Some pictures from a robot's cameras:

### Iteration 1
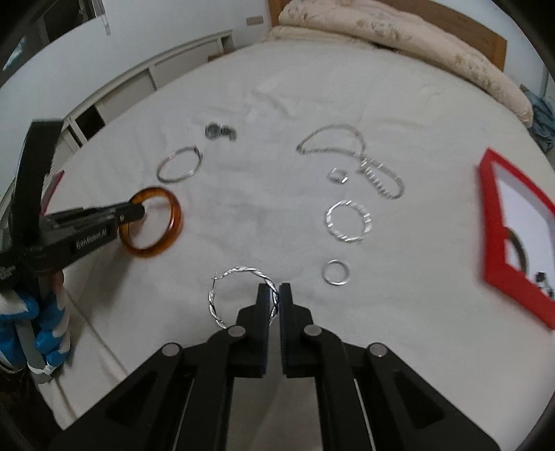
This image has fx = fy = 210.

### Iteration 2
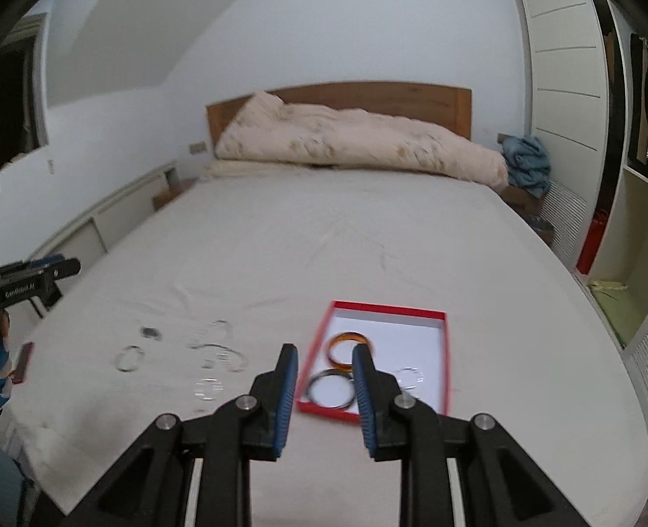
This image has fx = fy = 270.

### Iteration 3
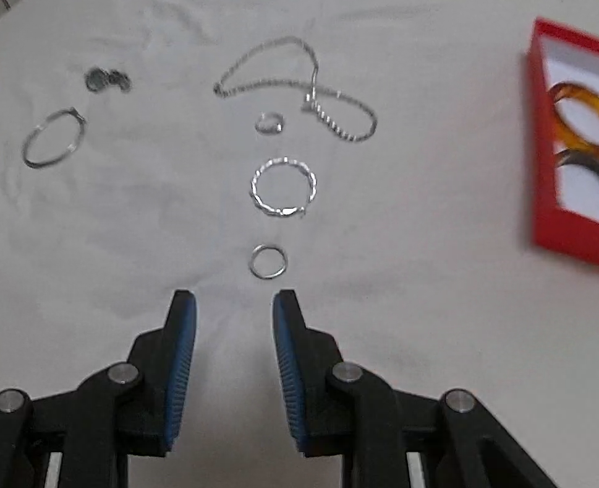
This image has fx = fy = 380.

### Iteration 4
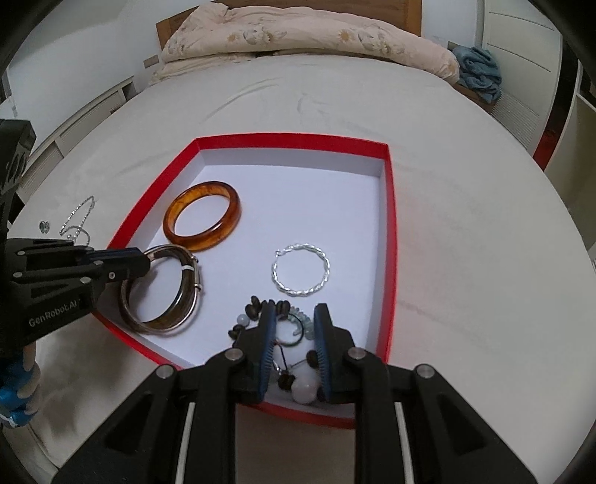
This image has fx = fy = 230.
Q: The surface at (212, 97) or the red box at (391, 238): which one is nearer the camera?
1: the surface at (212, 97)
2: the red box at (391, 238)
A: 2
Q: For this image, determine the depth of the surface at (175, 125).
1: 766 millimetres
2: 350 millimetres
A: 2
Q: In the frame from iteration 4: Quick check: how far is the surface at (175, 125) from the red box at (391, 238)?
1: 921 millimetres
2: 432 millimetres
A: 2
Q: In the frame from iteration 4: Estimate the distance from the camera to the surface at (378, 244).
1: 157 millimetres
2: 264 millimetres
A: 1
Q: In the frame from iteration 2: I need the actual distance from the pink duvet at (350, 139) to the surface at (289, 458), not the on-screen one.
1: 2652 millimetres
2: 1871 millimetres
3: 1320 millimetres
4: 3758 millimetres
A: 3
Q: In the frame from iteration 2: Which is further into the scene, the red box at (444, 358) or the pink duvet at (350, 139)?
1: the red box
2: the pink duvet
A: 2
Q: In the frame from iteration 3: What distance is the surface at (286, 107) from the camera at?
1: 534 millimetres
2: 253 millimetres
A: 2
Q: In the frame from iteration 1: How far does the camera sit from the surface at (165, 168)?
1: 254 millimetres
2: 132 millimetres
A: 1
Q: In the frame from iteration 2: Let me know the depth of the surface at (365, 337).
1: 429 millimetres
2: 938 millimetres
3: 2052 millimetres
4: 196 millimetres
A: 1
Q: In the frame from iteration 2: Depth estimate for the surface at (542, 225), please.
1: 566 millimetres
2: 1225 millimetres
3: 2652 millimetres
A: 2
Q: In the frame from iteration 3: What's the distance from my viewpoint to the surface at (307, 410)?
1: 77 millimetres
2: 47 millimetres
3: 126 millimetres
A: 1
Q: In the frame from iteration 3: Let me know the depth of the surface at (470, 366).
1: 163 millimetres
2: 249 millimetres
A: 1
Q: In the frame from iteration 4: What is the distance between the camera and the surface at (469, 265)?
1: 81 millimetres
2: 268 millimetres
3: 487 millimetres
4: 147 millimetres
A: 4
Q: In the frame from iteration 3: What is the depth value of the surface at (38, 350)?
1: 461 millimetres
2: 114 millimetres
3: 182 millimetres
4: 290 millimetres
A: 3
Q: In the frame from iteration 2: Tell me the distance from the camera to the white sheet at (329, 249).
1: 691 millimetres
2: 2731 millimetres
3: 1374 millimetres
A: 1
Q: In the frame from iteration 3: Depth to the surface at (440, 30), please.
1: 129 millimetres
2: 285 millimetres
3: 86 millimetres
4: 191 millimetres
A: 2
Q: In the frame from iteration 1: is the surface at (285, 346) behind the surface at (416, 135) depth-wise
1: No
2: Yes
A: 1
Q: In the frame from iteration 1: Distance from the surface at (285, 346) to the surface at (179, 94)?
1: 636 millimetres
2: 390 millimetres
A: 1
